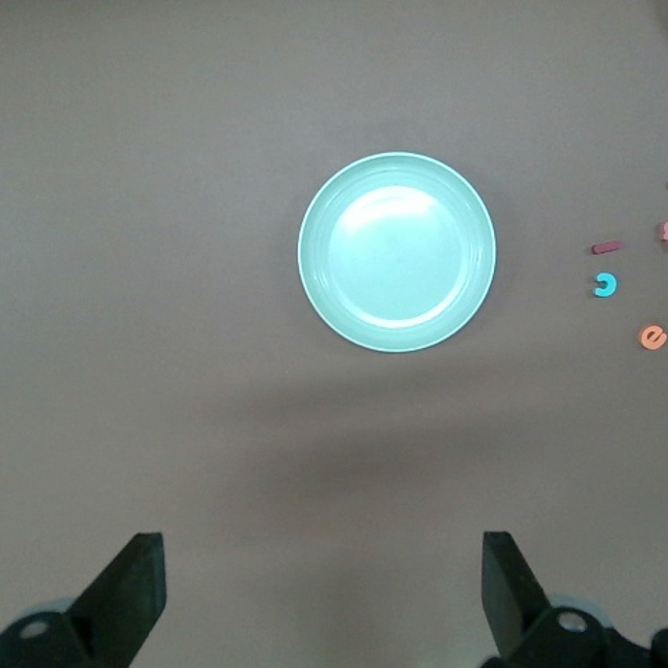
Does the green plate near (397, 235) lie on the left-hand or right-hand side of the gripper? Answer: right
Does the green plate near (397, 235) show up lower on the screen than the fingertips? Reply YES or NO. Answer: NO
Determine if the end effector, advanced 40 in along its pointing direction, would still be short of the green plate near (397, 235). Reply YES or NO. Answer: NO
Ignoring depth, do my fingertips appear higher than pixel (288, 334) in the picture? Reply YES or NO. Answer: NO
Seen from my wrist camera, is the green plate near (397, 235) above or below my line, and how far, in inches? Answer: 5.3 in up
